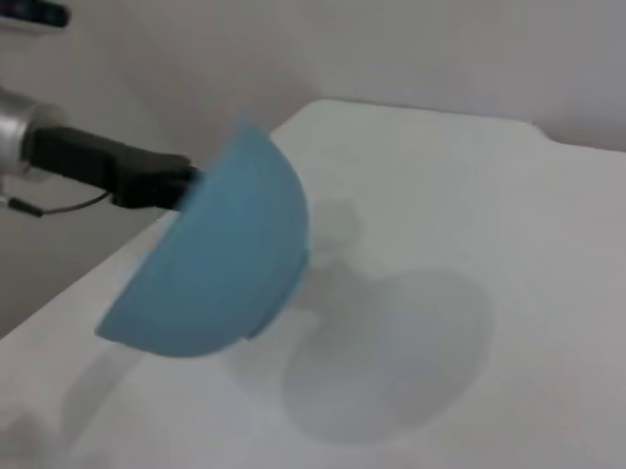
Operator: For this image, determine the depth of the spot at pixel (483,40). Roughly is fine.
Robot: The spot at pixel (483,40) sits about 53 centimetres away.
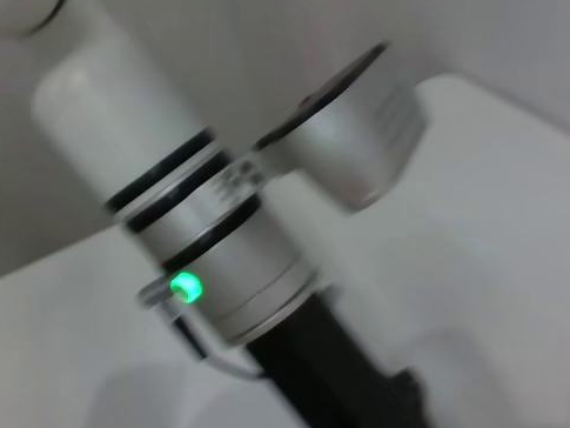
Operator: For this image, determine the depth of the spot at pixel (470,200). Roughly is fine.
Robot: The spot at pixel (470,200) sits about 63 centimetres away.
